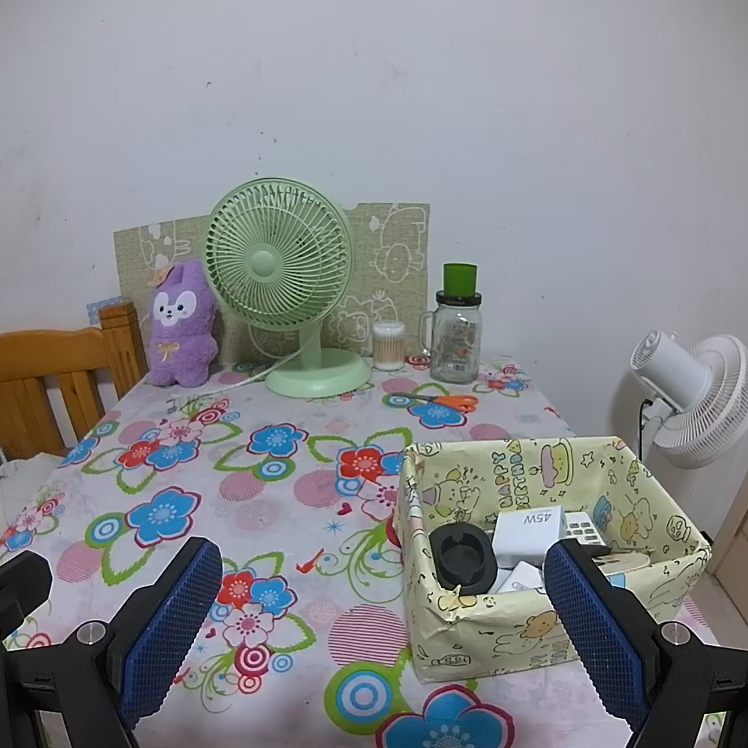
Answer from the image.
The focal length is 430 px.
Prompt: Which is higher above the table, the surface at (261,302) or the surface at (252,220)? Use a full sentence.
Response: The one that's higher is the surface at (252,220).

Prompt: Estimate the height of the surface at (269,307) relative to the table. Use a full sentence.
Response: The surface at (269,307) is 14.7 centimeters above the table.

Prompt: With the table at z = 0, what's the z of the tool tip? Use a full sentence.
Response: To bring its tips level with the table, the hand must descend 18.0 centimeters.

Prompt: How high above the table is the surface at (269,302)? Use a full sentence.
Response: Measured up from the table, the surface at (269,302) is at 15.5 centimeters.

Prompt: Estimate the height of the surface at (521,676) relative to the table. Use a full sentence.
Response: Measured up from the table, the surface at (521,676) is at 0.0 centimeters.

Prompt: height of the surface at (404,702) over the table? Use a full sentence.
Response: Relative to the table, the height of the surface at (404,702) is 0.0 centimeters.

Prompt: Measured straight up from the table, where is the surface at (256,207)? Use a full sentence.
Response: Relative to the table, the height of the surface at (256,207) is 28.4 centimeters.

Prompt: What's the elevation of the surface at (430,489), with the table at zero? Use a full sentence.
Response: Measured up from the table, the surface at (430,489) is at 6.1 centimeters.

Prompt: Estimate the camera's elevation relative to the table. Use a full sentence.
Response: The camera is 27.5 centimeters above the table.

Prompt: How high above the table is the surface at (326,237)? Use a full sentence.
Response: Measured up from the table, the surface at (326,237) is at 23.7 centimeters.

